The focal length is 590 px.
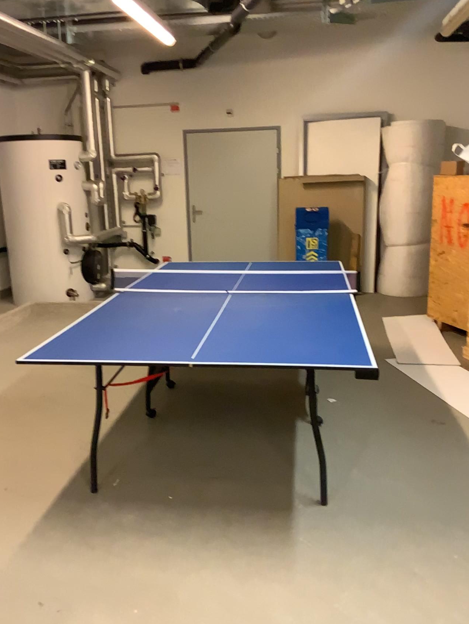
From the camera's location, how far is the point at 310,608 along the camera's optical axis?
211 cm

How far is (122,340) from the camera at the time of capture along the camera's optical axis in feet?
8.86

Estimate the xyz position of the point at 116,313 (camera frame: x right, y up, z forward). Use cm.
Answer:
(-65, -1, 321)

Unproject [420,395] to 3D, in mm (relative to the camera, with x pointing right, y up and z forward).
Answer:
(1249, -564, 3975)

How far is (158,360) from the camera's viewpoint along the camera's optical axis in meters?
2.40

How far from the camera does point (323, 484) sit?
2752 mm

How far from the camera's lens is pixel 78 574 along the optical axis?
7.53 feet

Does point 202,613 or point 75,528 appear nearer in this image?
point 202,613

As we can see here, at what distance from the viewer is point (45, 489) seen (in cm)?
291

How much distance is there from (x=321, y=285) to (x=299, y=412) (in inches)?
32.6

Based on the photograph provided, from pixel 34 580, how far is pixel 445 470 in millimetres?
1986

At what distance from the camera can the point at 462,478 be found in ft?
9.58

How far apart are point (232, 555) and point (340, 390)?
6.33 ft

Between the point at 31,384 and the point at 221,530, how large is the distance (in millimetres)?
2324

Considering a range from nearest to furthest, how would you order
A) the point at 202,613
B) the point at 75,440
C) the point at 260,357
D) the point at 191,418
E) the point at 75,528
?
the point at 202,613 → the point at 260,357 → the point at 75,528 → the point at 75,440 → the point at 191,418

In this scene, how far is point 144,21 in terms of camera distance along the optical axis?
4.66 m

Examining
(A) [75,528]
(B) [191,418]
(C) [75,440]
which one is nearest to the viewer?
(A) [75,528]

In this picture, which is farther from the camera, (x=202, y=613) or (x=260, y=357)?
(x=260, y=357)

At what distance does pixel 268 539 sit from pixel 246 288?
1.62 meters

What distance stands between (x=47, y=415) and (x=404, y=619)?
99.3 inches

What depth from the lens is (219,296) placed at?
351 cm

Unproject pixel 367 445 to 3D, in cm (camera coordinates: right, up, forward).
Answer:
(74, -74, 328)

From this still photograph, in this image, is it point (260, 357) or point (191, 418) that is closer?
point (260, 357)
